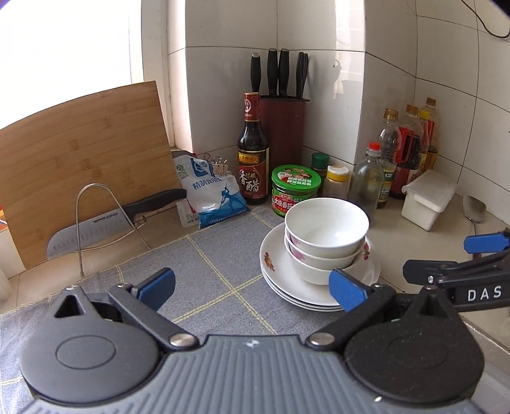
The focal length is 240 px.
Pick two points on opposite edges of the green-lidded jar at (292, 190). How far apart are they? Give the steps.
True size ≈ 9.3 cm
Endpoints: (272, 191), (317, 190)
Size in the image = √((317 - 272)² + (191 - 190)²) = 45 px
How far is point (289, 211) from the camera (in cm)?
30.8
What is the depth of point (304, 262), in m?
0.281
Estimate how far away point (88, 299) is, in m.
0.079
